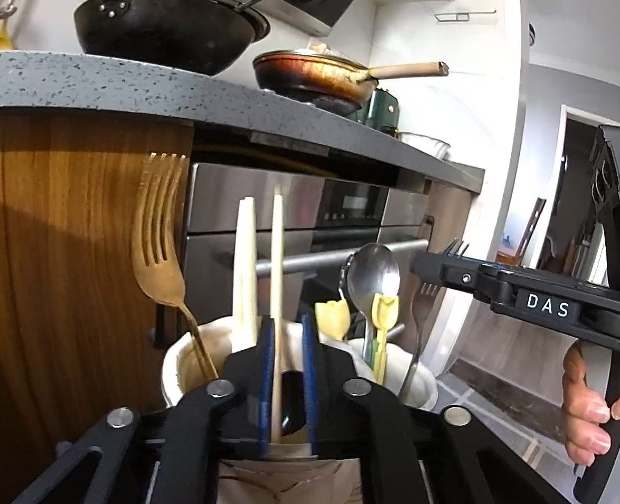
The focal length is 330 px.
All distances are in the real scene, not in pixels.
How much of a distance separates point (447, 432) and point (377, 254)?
6.72 inches

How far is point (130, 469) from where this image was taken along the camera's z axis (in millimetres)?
51

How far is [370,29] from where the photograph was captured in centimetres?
120.4

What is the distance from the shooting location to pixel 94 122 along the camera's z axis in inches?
8.43

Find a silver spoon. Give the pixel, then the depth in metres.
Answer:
(375, 274), 0.222 metres

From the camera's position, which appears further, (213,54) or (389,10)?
(389,10)

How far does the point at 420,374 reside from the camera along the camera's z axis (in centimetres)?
19.7

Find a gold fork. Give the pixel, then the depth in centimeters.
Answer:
[161,240], 12.6 centimeters

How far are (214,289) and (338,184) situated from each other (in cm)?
23.9

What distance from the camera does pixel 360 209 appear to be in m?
0.547

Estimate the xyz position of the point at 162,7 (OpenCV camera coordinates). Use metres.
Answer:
(-0.203, -0.346, 0.328)

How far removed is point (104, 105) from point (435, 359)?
1.315m

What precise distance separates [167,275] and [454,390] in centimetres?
37.9

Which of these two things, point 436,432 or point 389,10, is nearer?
point 436,432

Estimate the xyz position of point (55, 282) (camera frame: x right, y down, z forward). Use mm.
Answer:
(-230, 29, 229)

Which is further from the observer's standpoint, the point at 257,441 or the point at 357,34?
the point at 357,34

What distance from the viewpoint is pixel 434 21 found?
1020mm

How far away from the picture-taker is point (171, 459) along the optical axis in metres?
0.052

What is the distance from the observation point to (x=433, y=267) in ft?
0.620
